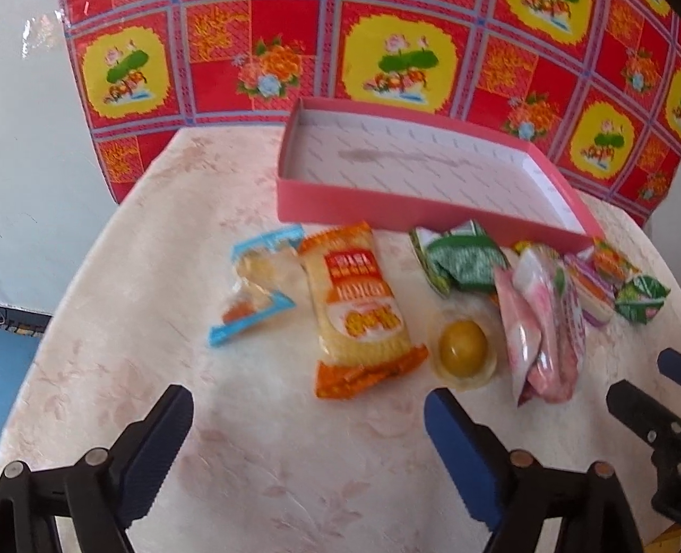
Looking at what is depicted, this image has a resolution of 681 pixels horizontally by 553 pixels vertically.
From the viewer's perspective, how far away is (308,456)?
11.9 centimetres

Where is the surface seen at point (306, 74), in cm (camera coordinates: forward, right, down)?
(28.4, -2.9, -20.7)

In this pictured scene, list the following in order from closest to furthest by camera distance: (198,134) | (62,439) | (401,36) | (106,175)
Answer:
(62,439)
(401,36)
(198,134)
(106,175)

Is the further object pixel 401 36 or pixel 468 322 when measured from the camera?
pixel 401 36

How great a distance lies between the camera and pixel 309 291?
0.577ft

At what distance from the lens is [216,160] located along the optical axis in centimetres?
25.7

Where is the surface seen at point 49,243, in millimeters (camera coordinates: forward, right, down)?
(425, -539, -76)

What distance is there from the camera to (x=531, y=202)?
285 millimetres

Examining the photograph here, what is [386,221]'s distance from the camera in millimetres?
212

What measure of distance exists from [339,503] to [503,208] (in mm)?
265

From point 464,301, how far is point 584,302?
105mm

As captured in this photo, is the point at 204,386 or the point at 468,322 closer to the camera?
the point at 204,386

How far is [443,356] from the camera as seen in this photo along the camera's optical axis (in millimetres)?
155

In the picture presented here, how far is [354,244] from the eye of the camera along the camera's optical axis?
17.8cm

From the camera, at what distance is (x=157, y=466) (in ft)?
0.226

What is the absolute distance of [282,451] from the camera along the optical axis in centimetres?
11.9

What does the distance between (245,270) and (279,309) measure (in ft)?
0.101

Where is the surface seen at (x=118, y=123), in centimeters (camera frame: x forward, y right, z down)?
(29.2, -25.9, -19.2)

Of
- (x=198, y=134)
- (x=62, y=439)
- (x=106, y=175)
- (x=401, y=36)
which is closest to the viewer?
(x=62, y=439)

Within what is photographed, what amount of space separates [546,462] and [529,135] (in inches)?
14.01

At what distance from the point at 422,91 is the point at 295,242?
25.5 centimetres

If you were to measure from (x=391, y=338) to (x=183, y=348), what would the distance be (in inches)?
3.87
